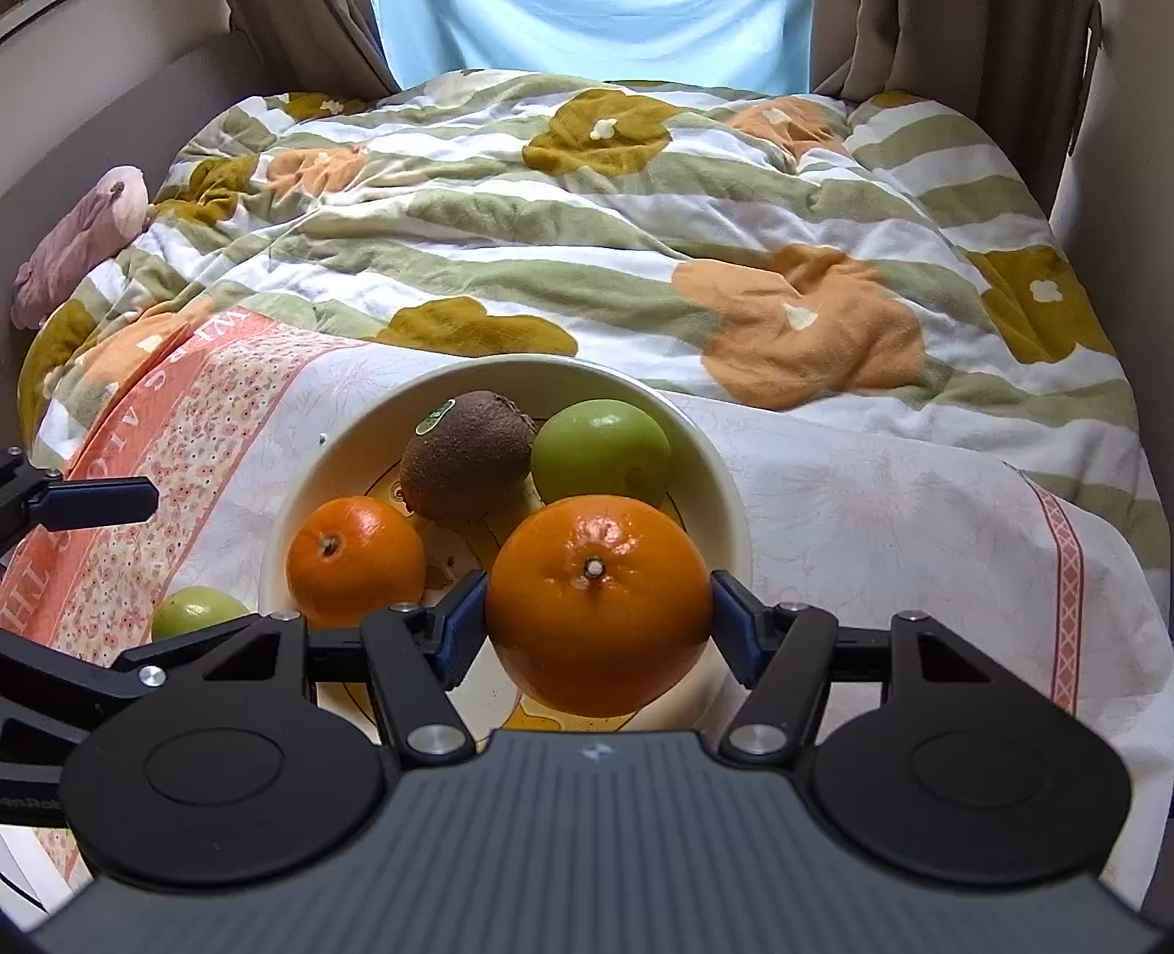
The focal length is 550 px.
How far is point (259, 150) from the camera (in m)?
0.93
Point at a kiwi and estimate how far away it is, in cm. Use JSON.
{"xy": [467, 455], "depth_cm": 21.1}
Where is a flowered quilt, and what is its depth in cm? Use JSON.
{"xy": [850, 266], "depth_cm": 56.4}
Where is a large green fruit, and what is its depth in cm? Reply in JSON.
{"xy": [596, 445], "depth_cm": 19.7}
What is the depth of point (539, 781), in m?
0.05
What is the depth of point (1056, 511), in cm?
20.8
